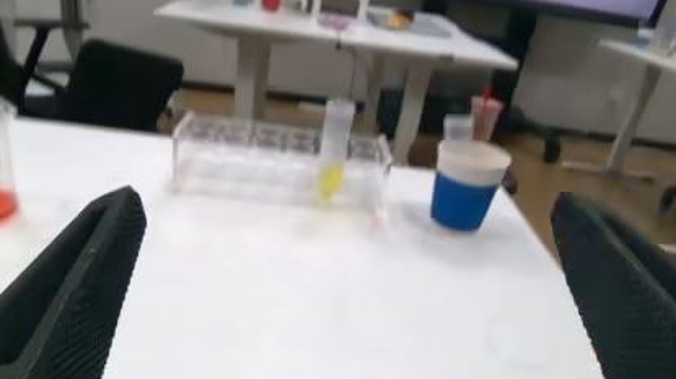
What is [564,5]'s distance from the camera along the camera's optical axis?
120.90 inches

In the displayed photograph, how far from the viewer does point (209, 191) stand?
0.600m

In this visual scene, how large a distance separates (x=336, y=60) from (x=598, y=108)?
1.786 meters

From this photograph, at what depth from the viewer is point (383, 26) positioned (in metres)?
2.059

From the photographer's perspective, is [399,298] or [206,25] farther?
[206,25]

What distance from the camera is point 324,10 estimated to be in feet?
6.905

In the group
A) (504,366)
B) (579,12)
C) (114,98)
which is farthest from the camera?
(579,12)

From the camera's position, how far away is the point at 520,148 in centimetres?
332.8

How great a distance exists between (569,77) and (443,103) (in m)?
0.905

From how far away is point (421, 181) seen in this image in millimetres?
723

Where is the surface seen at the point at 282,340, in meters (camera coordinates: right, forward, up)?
(-0.043, 0.402, -0.118)

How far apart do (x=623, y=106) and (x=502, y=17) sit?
1.129m

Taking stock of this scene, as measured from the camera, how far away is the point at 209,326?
404mm

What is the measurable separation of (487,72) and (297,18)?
1.742 m

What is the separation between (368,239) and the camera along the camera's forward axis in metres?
0.561

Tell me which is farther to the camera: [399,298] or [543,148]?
[543,148]

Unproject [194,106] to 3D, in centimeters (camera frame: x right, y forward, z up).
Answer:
(-87.5, 321.5, 50.0)

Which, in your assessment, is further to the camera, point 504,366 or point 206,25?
point 206,25

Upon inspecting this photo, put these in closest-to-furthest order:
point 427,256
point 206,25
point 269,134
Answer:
point 427,256, point 269,134, point 206,25

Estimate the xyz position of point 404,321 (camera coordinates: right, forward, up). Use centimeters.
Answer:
(5.6, 44.8, -11.3)

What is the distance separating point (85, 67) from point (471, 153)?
943 mm

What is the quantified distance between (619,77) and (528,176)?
1234 millimetres

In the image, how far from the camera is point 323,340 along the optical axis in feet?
1.345
